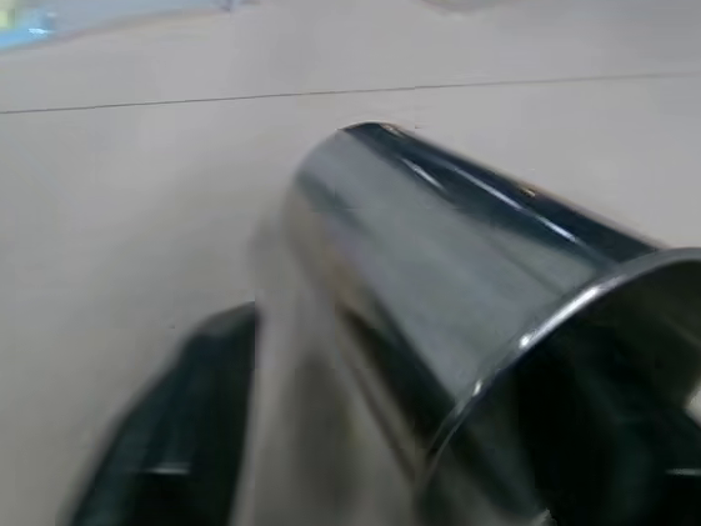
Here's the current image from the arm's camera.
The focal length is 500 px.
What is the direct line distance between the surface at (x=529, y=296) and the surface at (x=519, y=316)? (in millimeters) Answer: 4
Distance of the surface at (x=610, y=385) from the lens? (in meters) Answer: 0.069
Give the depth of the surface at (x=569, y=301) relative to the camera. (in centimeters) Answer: 6.7
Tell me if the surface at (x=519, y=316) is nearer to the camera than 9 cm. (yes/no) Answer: Yes
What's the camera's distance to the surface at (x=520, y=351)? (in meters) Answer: 0.066
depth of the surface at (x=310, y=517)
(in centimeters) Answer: 9.8
